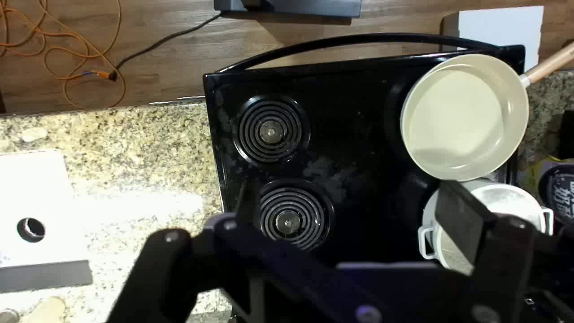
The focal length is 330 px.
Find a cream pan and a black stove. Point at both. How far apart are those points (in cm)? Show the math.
Cream pan: at (461, 116), depth ≈ 78.7 cm
Black stove: at (359, 134), depth ≈ 80.3 cm
Gap in the image plane ≈ 24.5 cm
Depth gap = 80.3 − 78.7 = 1.6 cm
Straight-line distance = √(gap in the image plane² + depth gap²) = √(24.5² + 1.6²) = 24.6 cm
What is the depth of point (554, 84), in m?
0.853
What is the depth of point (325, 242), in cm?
86.4
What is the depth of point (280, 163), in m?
0.806
